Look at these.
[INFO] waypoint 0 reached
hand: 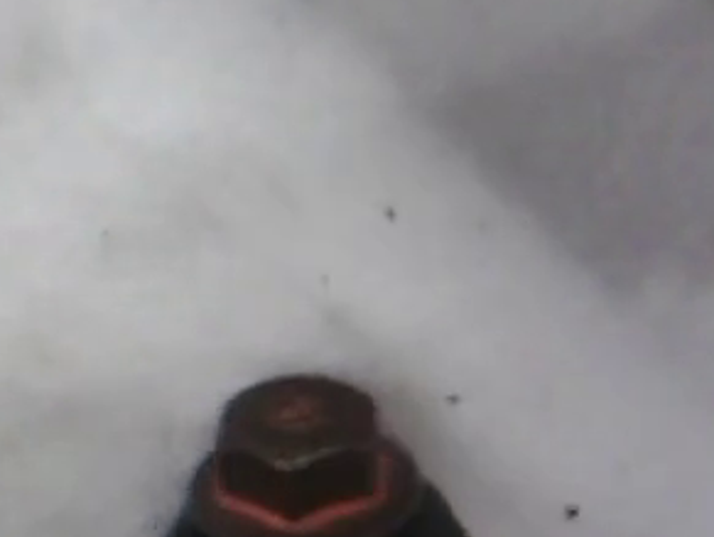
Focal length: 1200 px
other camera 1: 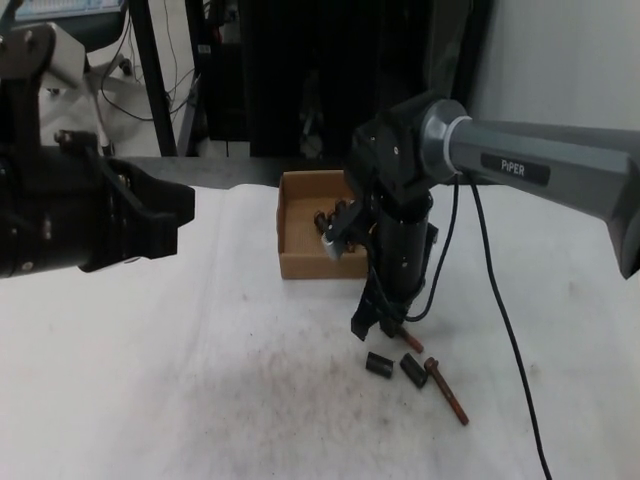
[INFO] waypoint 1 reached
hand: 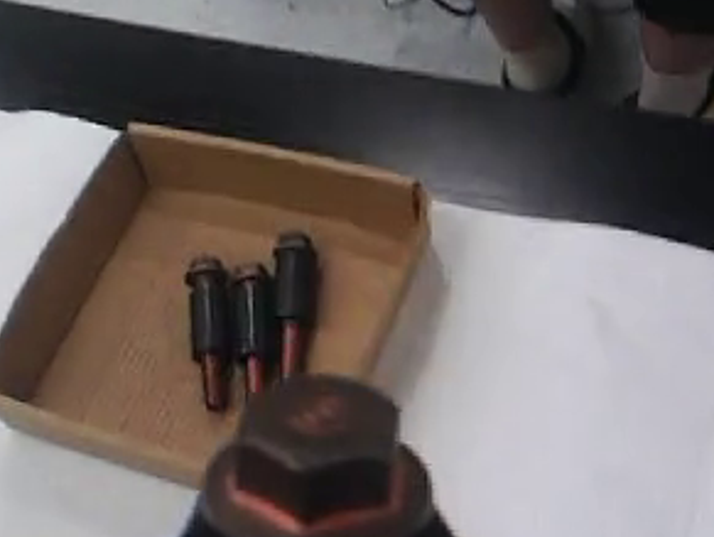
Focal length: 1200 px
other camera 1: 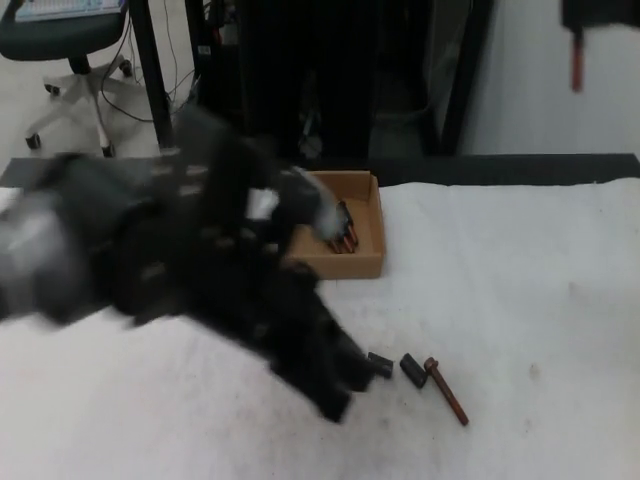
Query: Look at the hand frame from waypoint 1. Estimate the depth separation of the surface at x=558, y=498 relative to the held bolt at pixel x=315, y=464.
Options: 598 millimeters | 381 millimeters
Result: 381 millimeters
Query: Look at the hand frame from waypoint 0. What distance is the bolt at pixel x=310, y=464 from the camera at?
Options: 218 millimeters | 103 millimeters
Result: 103 millimeters
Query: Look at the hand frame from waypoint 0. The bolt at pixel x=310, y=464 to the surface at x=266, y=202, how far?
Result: 23 millimeters.
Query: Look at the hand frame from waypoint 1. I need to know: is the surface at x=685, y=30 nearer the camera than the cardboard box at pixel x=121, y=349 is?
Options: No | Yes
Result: No
